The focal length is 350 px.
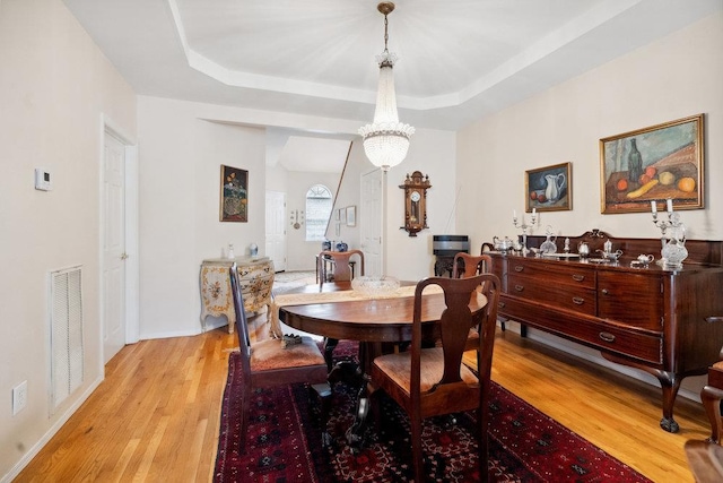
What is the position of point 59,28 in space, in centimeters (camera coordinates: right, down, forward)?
(-183, -129, 211)

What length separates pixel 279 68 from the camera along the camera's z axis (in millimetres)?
3443

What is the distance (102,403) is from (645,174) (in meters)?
4.25

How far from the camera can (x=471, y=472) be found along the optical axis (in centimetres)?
166

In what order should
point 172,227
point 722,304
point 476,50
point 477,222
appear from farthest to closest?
point 477,222
point 172,227
point 476,50
point 722,304

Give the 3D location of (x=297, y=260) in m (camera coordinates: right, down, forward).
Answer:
(-1.78, 0.54, 9.72)

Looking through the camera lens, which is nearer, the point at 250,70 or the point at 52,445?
the point at 52,445

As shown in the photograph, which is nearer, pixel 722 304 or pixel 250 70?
pixel 722 304

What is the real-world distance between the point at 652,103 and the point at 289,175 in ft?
27.0

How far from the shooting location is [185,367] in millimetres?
2947

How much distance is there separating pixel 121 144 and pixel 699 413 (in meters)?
5.05

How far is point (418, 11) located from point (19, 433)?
11.4 feet

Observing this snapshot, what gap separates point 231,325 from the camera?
154 inches

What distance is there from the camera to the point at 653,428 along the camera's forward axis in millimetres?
2029

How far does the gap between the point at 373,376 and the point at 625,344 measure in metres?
1.66

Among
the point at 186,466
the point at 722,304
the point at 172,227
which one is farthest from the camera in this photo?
the point at 172,227

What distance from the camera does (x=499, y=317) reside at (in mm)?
3379

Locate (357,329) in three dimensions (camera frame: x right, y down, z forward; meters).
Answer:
(-0.02, 0.41, 1.64)

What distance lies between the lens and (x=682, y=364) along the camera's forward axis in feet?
6.61

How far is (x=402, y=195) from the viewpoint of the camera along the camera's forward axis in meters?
4.80

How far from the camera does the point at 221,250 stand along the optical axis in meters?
4.23

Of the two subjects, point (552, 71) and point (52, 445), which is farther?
point (552, 71)

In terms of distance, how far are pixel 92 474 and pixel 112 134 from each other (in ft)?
8.71
